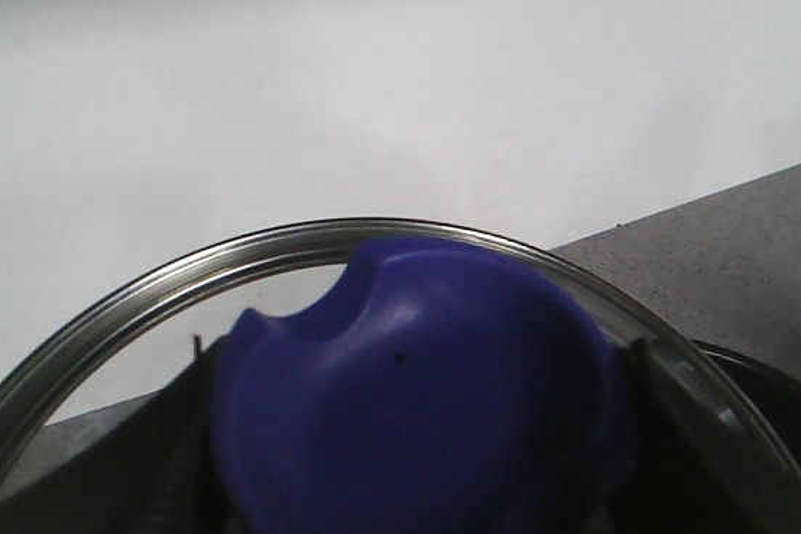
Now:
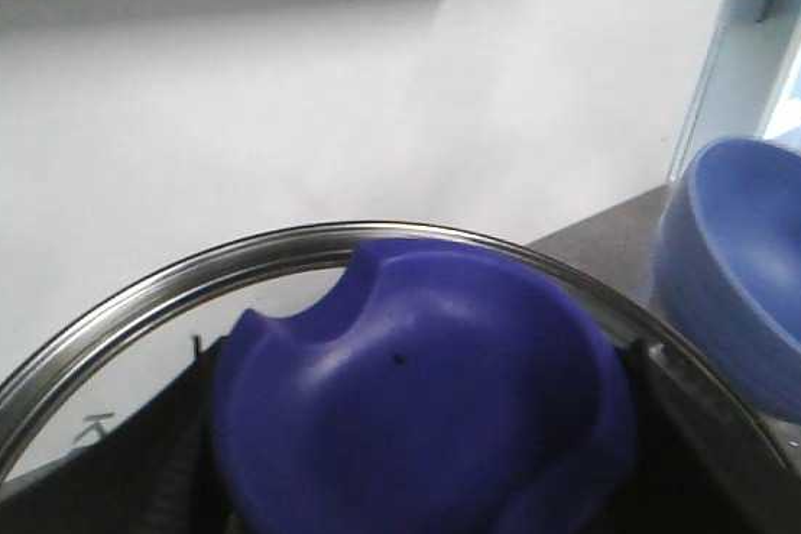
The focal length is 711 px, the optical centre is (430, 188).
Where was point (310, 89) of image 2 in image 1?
[501, 21]
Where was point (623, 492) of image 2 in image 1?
on the gripper
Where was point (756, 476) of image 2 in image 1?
on the gripper
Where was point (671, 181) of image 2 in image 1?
out of view
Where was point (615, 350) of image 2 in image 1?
on the gripper
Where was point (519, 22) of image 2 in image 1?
out of view
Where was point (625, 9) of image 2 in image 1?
out of view
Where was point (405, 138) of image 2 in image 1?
[593, 75]
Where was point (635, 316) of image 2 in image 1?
on the gripper
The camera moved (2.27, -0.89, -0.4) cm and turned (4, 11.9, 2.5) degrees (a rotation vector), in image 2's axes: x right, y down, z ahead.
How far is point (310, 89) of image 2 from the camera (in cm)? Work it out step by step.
Match in image 1: (501, 21)
Lens distortion: small
With the camera's turn undone = (501, 21) rotated by (-4, -11.9, -2.5) degrees = (347, 73)
Shift in x = 347 - 310 = 37 px
Pixels from centre = 347 - 430 = -83 px
Depth = (focal length · move right - pixels from centre · move ahead) / shift = (711 · 2.27 - (-83) · (-0.4)) / 37 = (1613.97 - 33.2) / 37 = 1580.77 / 37 = 42.7 cm
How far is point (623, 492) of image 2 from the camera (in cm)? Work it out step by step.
Match in image 1: it moves with the camera, so can't triangulate
Depth by eye ≈ 9.4 cm
